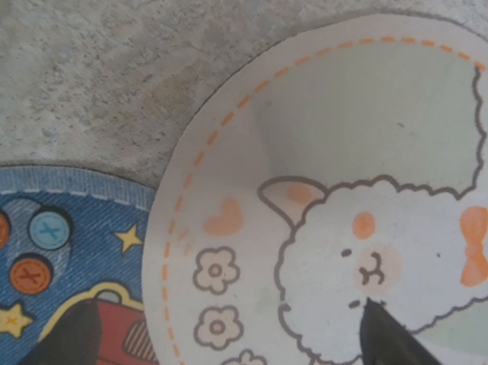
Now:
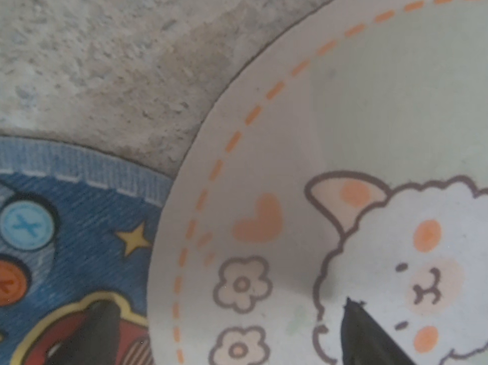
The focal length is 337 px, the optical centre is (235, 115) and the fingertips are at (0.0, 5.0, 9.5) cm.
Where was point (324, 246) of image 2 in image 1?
[278, 236]
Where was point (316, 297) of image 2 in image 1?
[277, 279]
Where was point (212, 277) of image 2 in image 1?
[191, 265]
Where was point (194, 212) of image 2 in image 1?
[173, 213]
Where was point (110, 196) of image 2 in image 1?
[110, 205]
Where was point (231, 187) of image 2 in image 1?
[200, 193]
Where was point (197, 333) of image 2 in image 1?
[183, 313]
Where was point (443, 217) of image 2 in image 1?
[374, 209]
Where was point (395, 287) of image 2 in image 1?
[343, 270]
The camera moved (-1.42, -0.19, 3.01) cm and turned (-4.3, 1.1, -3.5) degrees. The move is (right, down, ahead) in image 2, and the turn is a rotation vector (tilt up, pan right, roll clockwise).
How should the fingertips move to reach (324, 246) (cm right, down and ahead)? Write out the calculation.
Same point in image 1: (278, 236)
Lens distortion: small
Corrected for the turn = (278, 236) rotated by (4.3, -1.1, 3.5) degrees = (264, 210)
Shift in x = 264 - 324 = -60 px
Pixels from centre = 264 - 235 = 29 px
Depth = (focal length * move right - pixels from centre * move ahead) / shift = (337 * (-1.42) - 29 * 3.01) / (-60) = (-478.54 - 87.29) / (-60) = -565.83 / (-60) = 9.4 cm
Right of the camera ≈ 2.5 cm
Down from the camera ≈ 3.4 cm
Offset = (right, down, depth) - fingertips = (2.5, 3.4, 9.4) - (0.0, 5.0, 9.5) = (2.5, -1.6, -0.1) cm
Would closing now pinch that exact spot? maybe
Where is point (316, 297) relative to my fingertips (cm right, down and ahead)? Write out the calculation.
Same point in image 1: (277, 279)
Lens distortion: small
Corrected for the turn = (277, 279) rotated by (4.3, -1.1, 3.5) degrees = (260, 250)
Shift in x = 260 - 316 = -56 px
Pixels from centre = 260 - 235 = 25 px
Depth = (focal length * move right - pixels from centre * move ahead) / shift = (337 * (-1.42) - 25 * 3.01) / (-56) = (-478.54 - 75.25) / (-56) = -553.79 / (-56) = 9.9 cm
Right of the camera ≈ 2.4 cm
Down from the camera ≈ 5.0 cm
Offset = (right, down, depth) - fingertips = (2.4, 5.0, 9.9) - (0.0, 5.0, 9.5) = (2.4, 0.0, 0.4) cm
Would closing now pinch that exact spot? maybe
